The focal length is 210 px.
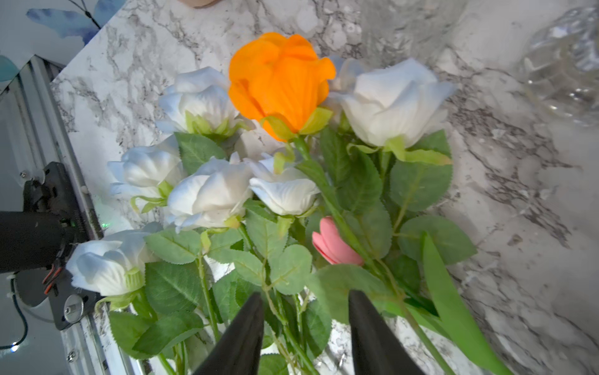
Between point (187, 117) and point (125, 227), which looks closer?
point (187, 117)

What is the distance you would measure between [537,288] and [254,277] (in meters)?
0.22

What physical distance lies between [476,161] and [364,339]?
17.7 centimetres

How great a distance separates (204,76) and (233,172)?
0.09 m

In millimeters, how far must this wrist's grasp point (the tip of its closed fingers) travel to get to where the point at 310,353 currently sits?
119

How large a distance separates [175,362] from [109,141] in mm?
273

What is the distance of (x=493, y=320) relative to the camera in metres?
0.16

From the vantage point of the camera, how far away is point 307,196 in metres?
0.16

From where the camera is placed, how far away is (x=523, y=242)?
0.16 m

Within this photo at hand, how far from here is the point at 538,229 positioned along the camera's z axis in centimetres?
16.1

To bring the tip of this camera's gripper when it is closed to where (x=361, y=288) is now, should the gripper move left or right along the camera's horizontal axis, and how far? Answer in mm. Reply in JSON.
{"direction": "right", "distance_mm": 37}

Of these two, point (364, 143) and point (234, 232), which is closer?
point (364, 143)

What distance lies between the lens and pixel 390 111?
0.421ft

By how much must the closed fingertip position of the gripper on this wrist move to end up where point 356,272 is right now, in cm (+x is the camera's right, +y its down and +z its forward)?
(3.3, -0.1, 3.4)

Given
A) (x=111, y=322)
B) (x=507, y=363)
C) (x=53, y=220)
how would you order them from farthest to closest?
1. (x=53, y=220)
2. (x=111, y=322)
3. (x=507, y=363)

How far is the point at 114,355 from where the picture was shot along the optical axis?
0.23m

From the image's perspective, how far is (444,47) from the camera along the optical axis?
7.66 inches

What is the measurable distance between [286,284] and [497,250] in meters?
0.17

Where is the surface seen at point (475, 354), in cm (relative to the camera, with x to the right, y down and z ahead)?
(11.4, 10.3, 13.7)

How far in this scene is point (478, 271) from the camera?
0.17m

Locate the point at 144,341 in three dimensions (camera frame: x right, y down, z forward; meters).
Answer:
(-0.138, 0.127, 0.183)

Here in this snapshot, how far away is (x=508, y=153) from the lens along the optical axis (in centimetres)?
17.3

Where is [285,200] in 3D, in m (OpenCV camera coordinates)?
(-0.011, 0.009, 0.152)

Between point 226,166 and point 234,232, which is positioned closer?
point 226,166

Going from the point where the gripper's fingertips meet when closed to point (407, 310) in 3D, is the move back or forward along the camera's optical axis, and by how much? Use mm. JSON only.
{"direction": "forward", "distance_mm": 44}

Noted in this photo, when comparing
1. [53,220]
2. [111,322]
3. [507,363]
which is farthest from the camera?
[53,220]

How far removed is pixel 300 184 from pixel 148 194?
0.15 meters
